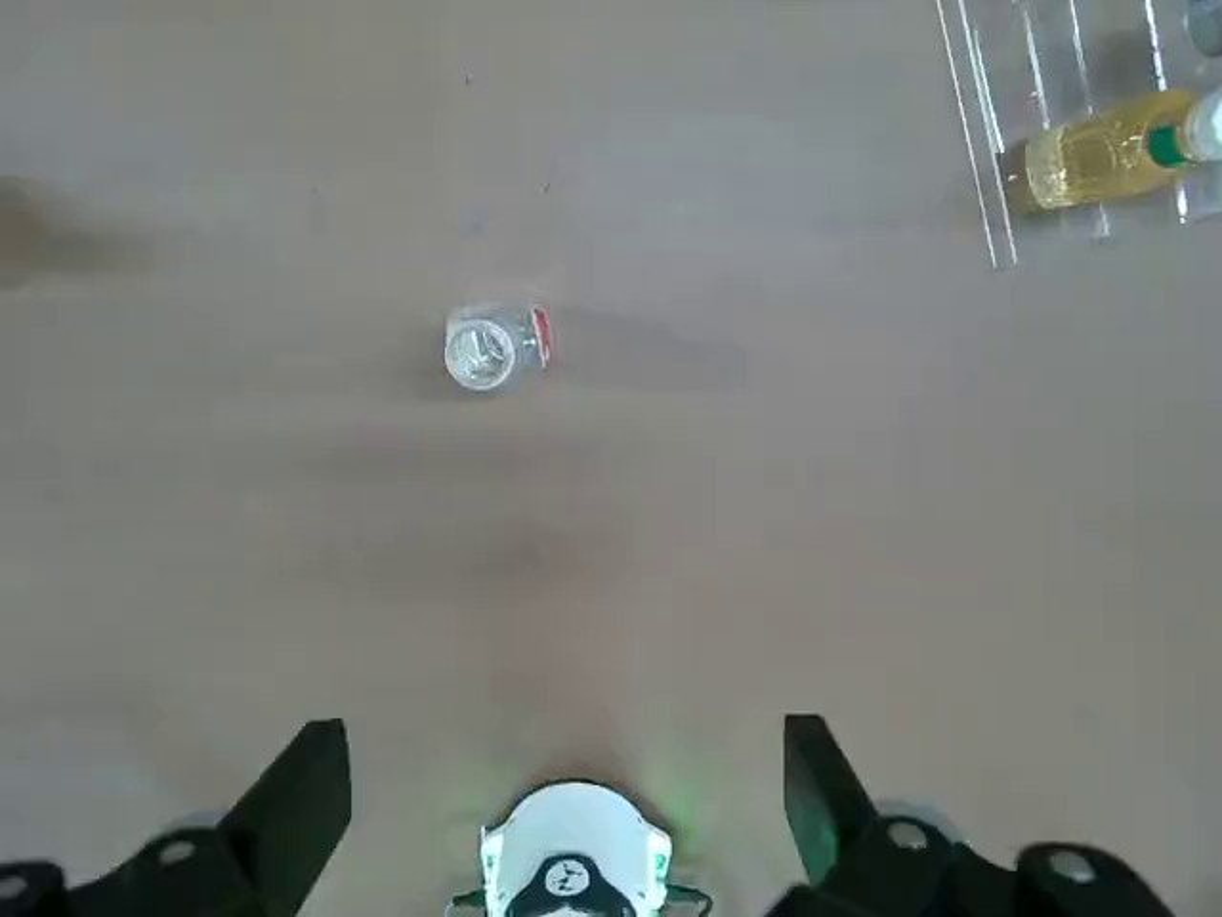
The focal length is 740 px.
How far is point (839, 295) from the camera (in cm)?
62.3
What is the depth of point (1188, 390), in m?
0.64
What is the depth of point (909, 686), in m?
0.70
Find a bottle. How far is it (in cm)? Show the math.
Position in the image: (1135, 148)
Endpoints: (1103, 113), (1133, 196)
Span in the image = √((1133 - 1103)² + (196 - 113)²) = 88 px
Physical span ≈ 6.2 cm
Depth = focal length · physical span / span in the image = 740 · 6.2 / 88 = 52.1 cm
